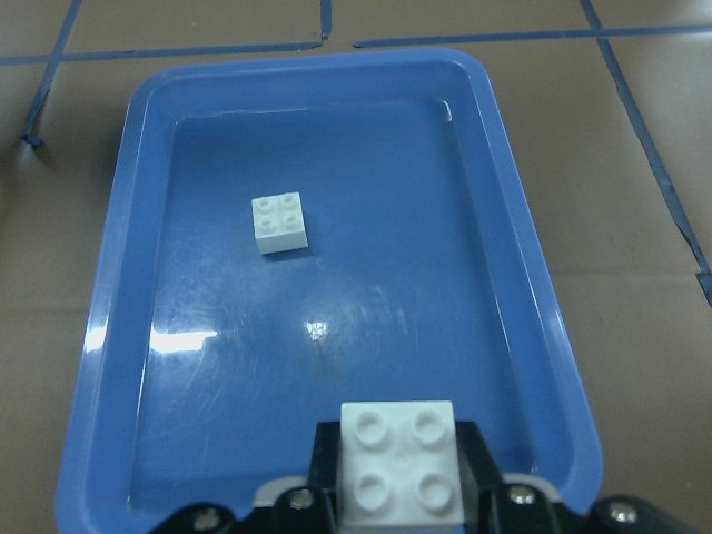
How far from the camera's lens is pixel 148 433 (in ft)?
0.94

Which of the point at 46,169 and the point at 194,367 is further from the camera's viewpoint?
the point at 46,169

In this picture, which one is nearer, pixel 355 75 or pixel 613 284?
pixel 613 284

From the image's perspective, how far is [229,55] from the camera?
44.9 centimetres

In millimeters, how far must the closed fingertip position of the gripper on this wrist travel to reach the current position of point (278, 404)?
146

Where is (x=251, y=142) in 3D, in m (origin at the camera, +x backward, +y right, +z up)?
(-0.394, -0.081, 0.094)

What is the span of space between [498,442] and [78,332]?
0.845 feet

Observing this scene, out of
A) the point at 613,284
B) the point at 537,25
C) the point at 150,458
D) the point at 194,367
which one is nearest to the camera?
the point at 150,458

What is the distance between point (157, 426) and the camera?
28.7cm

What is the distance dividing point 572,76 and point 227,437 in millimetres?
380

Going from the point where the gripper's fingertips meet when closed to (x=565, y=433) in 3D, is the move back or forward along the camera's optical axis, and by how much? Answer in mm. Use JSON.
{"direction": "forward", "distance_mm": 96}

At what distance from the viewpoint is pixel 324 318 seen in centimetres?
31.8

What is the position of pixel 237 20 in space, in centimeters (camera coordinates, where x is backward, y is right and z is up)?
(-47.3, -11.1, 22.6)

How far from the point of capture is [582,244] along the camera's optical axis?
1.127ft

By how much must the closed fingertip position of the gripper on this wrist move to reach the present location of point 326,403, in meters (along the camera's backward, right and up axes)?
(-0.132, -0.030, -0.019)

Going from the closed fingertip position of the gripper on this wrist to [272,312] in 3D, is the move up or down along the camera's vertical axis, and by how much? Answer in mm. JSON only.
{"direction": "up", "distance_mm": 30}

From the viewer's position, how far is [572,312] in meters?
0.32

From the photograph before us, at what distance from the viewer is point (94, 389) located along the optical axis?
27.0 centimetres

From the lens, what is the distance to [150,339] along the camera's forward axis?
0.31 metres

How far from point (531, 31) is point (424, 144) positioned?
0.552 ft

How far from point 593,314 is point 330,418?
0.17 m

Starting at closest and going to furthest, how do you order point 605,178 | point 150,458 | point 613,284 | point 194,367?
point 150,458, point 194,367, point 613,284, point 605,178

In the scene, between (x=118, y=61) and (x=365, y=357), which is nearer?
(x=365, y=357)

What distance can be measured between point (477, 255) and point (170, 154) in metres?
0.24

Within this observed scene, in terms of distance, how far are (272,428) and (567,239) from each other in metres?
0.23

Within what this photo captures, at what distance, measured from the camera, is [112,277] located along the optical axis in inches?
11.92

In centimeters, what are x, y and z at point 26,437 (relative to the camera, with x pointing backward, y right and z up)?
(-28.7, -18.5, -9.5)
